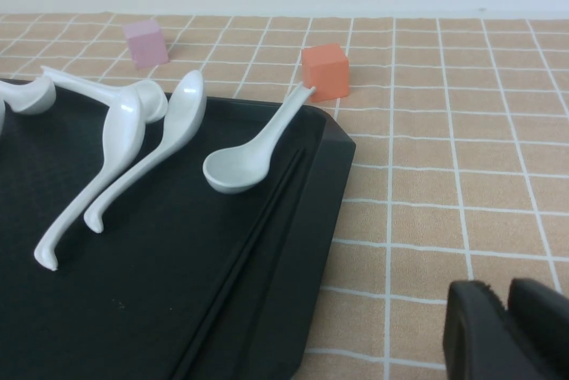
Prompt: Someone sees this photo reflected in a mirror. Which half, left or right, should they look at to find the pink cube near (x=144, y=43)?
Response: right

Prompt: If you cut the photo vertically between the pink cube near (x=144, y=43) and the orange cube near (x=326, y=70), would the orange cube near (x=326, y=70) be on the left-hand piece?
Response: no

